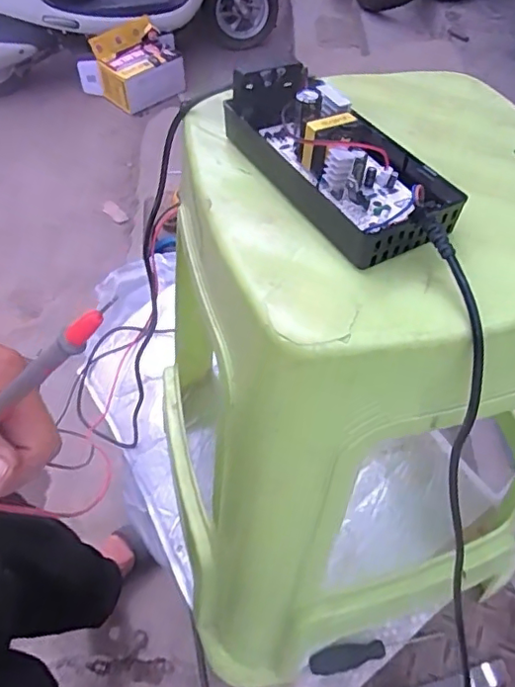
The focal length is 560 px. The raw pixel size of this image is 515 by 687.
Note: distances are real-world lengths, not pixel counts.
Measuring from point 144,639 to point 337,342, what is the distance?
3.890 feet

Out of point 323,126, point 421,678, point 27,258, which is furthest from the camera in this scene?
point 27,258

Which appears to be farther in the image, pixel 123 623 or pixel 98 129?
pixel 98 129

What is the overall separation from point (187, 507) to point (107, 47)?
2083mm

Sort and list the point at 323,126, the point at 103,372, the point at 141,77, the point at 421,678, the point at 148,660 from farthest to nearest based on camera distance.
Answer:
the point at 141,77 > the point at 148,660 > the point at 103,372 > the point at 421,678 > the point at 323,126

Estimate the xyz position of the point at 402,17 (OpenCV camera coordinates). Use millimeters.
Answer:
(635, -1431, 2220)

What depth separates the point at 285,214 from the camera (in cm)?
34.6

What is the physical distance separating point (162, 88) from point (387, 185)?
212.3 centimetres

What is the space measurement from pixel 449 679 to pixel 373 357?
1.580 ft

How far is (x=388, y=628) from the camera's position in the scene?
0.639 m

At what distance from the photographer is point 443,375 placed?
1.035 ft

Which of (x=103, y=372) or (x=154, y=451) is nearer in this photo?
(x=154, y=451)

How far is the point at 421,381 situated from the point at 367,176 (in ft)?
0.427

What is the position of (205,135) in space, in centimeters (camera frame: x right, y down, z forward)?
(-3.9, -16.0, 40.9)

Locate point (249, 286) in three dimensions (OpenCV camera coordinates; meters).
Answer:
(-0.004, -0.034, 0.310)

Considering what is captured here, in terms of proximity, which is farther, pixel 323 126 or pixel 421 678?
pixel 421 678

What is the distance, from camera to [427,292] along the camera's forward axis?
308mm

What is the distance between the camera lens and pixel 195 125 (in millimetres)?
412

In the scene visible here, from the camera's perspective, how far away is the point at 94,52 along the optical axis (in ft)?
6.893

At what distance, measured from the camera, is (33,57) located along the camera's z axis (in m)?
2.097

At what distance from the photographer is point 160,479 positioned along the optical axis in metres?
0.778

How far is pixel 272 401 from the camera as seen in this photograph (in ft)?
1.149

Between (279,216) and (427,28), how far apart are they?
2.358m
